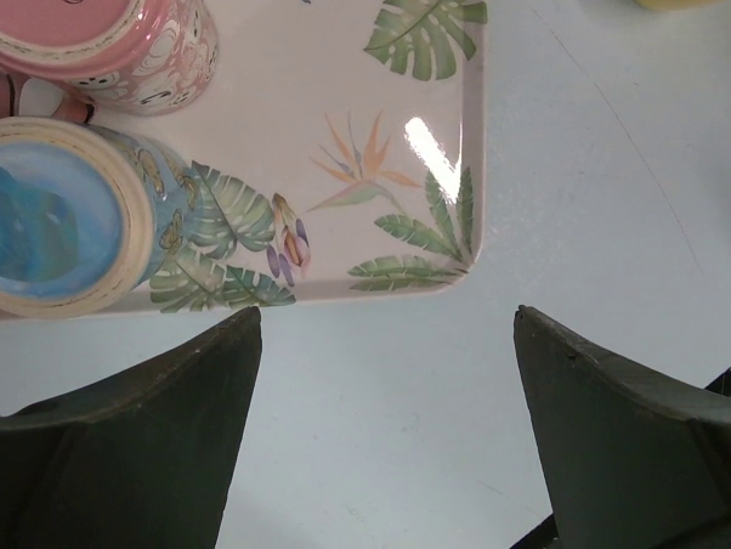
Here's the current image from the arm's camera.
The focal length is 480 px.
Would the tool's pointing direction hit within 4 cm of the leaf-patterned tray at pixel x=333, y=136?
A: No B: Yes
A

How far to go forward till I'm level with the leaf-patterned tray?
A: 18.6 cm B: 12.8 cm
A

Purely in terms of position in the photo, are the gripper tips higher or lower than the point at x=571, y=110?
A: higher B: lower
B

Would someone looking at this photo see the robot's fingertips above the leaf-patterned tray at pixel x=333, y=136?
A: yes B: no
B

